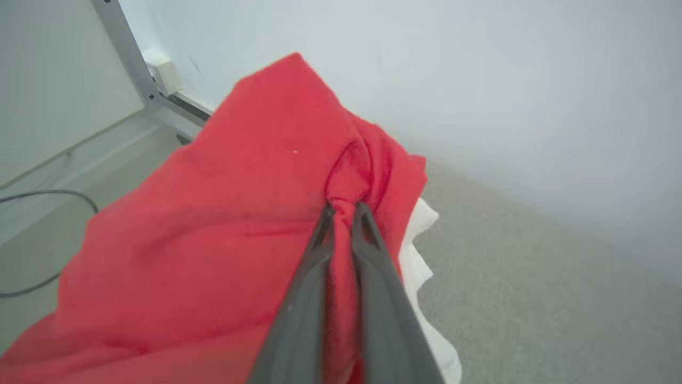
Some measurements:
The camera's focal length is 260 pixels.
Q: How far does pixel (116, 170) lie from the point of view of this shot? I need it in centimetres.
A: 63.4 cm
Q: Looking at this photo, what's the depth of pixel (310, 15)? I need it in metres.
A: 0.377 m
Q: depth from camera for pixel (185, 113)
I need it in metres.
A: 0.652 m
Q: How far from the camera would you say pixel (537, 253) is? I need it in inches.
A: 9.5 in
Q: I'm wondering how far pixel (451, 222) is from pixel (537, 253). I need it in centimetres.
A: 9.0 cm
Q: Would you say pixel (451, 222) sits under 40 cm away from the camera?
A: yes
